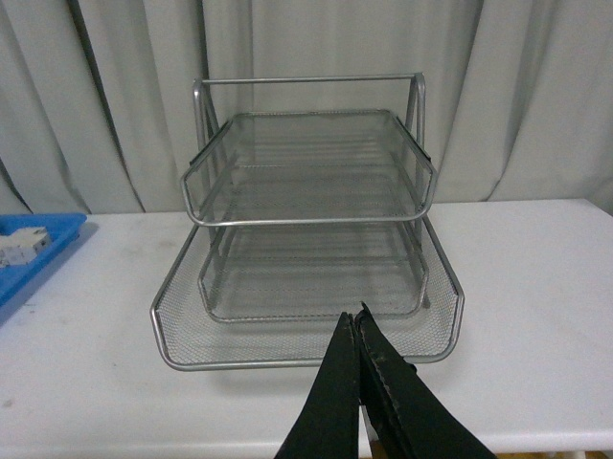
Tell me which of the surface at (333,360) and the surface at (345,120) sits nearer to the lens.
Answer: surface at (333,360)
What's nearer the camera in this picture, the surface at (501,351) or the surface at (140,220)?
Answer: surface at (501,351)
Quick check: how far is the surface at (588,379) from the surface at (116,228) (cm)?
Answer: 72.7
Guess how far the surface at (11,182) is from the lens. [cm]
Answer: 71.6
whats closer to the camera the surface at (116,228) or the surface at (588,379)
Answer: surface at (588,379)
